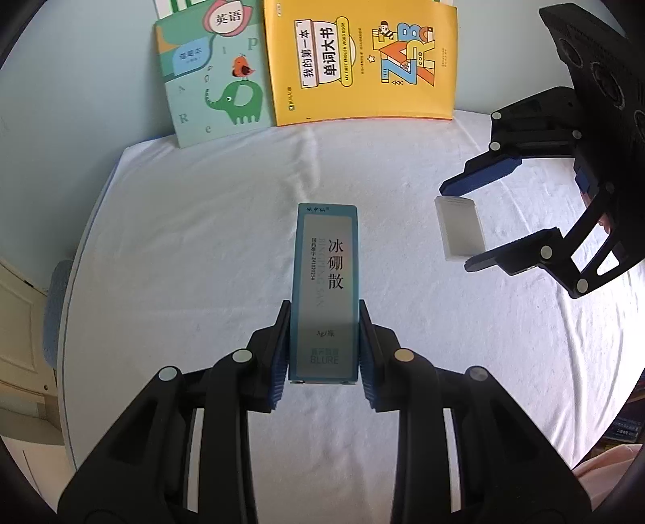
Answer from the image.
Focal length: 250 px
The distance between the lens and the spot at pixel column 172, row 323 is 23.4 centimeters.
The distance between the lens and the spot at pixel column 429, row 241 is 25.1 centimeters.
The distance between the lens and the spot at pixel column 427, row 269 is 23.3 centimeters.
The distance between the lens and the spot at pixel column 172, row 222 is 30.5 centimeters.
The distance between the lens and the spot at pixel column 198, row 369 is 20.8 centimeters.
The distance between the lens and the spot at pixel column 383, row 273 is 23.4 centimeters.
